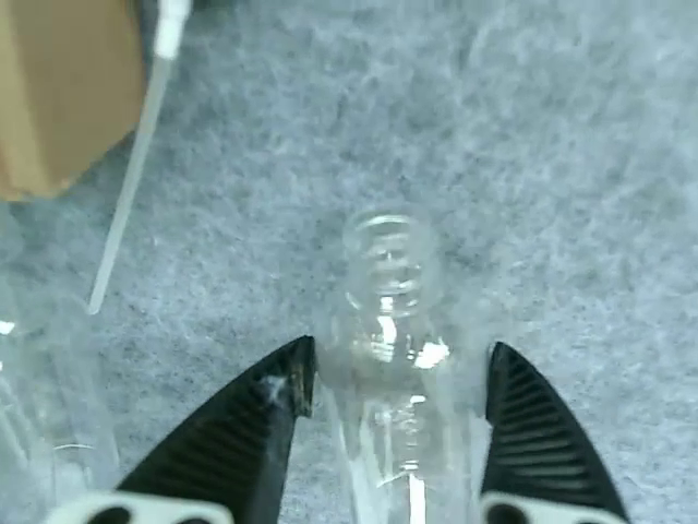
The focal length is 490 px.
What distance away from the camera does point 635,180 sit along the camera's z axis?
110 millimetres

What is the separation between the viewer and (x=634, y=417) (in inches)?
5.93

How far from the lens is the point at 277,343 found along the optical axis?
146mm

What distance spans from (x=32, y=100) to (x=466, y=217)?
87 mm

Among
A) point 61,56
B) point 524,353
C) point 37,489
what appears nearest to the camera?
point 61,56

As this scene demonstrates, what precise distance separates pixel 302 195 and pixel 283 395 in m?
0.047

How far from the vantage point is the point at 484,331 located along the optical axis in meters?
0.137

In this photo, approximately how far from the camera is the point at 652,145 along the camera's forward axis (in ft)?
0.344

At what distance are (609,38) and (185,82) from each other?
8.6 cm

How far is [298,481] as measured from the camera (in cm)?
18.4

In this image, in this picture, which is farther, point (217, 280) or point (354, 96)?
point (217, 280)

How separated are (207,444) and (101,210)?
7.1 centimetres

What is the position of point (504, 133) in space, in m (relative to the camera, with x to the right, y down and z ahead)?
(0.031, -0.028, 0.106)

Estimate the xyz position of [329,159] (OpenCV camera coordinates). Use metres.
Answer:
(-0.007, -0.024, 0.113)

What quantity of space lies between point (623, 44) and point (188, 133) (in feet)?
0.304

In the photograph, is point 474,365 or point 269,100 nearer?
point 269,100

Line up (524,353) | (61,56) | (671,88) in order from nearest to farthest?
1. (61,56)
2. (671,88)
3. (524,353)

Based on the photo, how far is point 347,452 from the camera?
0.162 metres

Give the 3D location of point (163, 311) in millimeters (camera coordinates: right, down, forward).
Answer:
(-58, 14, 143)

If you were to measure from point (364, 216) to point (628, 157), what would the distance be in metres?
0.060

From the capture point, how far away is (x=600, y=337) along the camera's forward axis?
13.5 cm

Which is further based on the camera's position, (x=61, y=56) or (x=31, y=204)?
(x=31, y=204)

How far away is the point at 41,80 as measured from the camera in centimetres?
7.0
